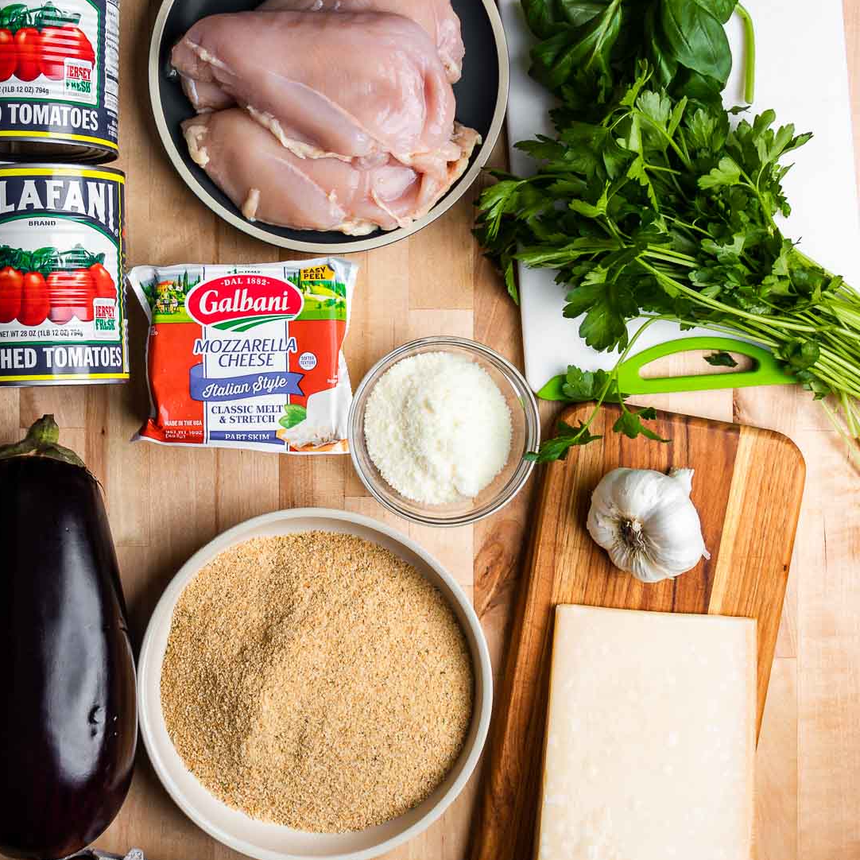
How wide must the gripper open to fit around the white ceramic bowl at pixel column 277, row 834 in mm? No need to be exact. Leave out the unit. 204
